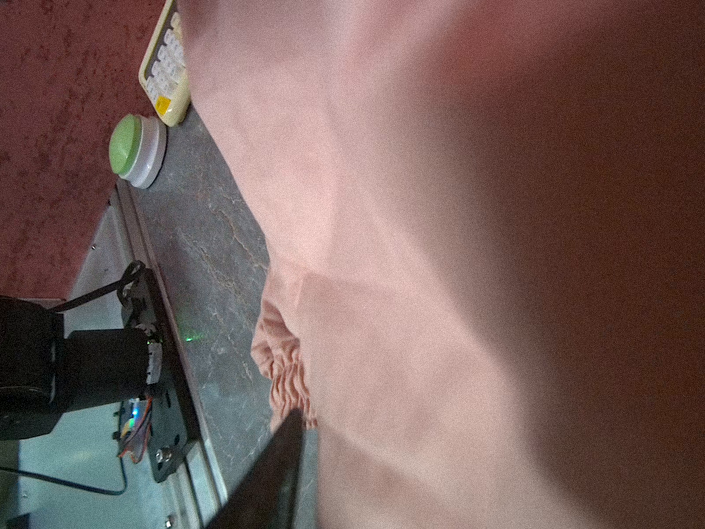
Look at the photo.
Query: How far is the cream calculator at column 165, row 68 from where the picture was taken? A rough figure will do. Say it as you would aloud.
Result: Thirty-four centimetres
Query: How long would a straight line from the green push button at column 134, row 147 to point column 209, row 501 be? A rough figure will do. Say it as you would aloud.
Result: Thirty-six centimetres
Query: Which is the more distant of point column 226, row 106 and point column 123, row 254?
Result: Point column 123, row 254
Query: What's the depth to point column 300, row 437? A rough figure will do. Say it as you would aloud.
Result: Nine centimetres
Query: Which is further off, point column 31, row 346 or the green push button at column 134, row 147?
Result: The green push button at column 134, row 147
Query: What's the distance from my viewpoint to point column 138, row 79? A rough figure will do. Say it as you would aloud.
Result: Forty-two centimetres
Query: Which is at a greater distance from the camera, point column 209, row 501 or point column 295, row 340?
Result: Point column 209, row 501
